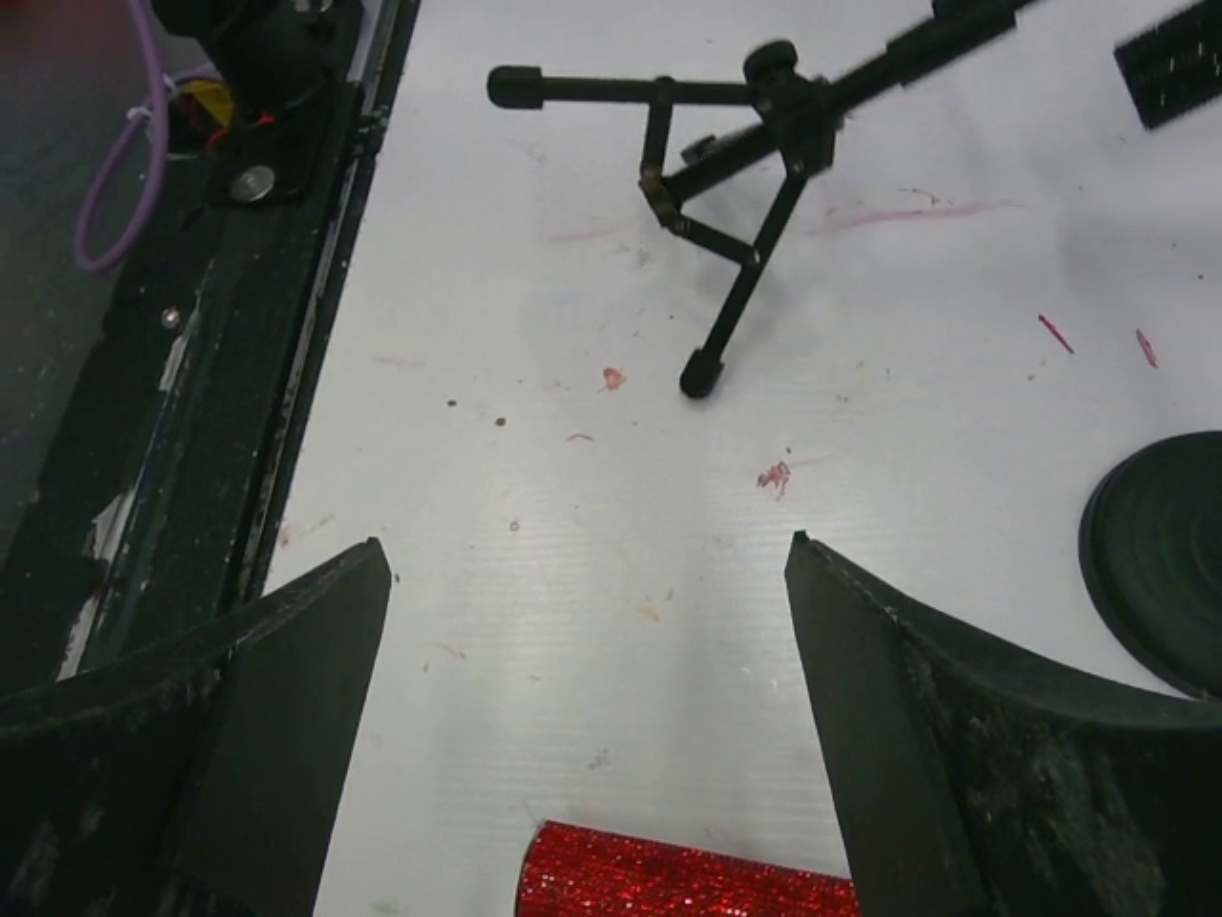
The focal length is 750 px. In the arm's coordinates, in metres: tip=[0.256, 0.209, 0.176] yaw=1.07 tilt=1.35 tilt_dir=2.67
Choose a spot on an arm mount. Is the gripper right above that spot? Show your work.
Arm mount: at (249, 172)
Where the gripper would land: (658, 704)
Error right in the picture ≈ -0.249 m
Error up in the picture ≈ 0.329 m
Picture right, in the arm's axes = (cos(yaw), sin(yaw)) = (cos(1.07), sin(1.07)) = (0.480, 0.877)
Picture up, in the arm's axes = (-sin(yaw), cos(yaw)) = (-0.877, 0.480)
Move = error right × picture right + error up × picture up = -0.249 × (0.480, 0.877) + 0.329 × (-0.877, 0.480) = (-0.408, -0.060) m
New position = tip + move = (0.256, 0.209) + (-0.408, -0.060) = (-0.152, 0.149) m
Length of the move = √((-0.408)² + (-0.060)²) = 0.412 m
Lined up (within 0.02 m)? 0.412 ≥ 0.02, so no
